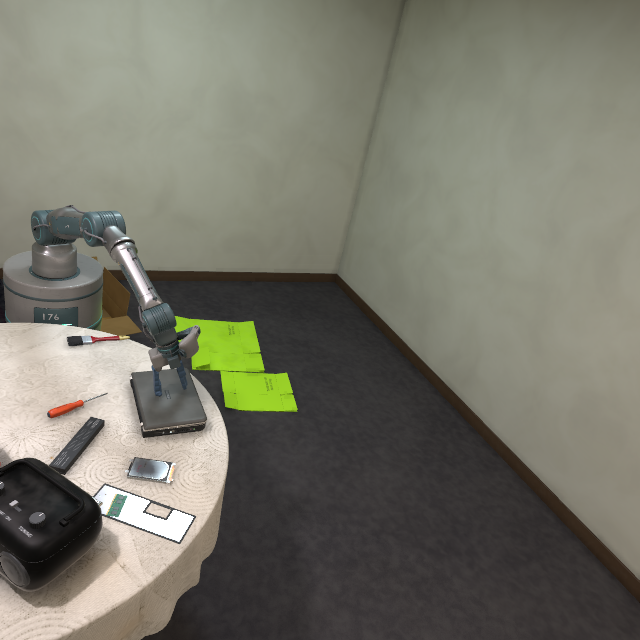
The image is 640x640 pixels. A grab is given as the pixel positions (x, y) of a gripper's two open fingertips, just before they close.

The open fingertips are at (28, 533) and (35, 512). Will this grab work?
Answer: Yes

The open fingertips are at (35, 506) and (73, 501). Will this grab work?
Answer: No

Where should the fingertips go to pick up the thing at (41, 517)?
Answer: [[22, 525], [51, 520]]

